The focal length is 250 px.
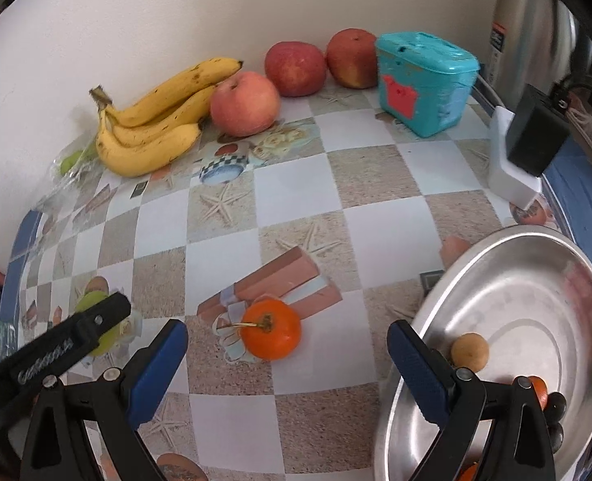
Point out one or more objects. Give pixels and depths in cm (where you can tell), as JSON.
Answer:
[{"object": "orange fruit", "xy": [272, 334], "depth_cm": 12.7}, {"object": "steel plate", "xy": [502, 297]}]

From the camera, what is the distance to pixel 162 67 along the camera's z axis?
0.258 m

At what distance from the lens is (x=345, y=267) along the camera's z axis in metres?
0.165

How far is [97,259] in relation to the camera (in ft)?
0.720

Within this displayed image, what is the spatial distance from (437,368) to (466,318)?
0.293 feet

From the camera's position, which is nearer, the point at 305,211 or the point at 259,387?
the point at 259,387

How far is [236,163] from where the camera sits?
0.226m

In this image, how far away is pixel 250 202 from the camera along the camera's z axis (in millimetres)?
203

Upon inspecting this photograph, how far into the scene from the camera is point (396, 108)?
204 millimetres

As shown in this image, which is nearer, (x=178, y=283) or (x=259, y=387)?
(x=259, y=387)

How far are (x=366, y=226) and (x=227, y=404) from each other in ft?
0.524

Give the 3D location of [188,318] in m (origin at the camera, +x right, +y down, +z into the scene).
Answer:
(-0.082, 0.059, 0.171)

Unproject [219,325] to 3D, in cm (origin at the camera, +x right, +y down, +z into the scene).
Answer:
(-5.4, 6.0, 16.5)

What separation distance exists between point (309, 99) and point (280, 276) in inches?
8.24

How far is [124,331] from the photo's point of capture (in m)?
0.177

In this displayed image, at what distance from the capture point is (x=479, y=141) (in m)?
0.192

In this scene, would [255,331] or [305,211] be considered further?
[305,211]

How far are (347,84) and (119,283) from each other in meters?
0.331
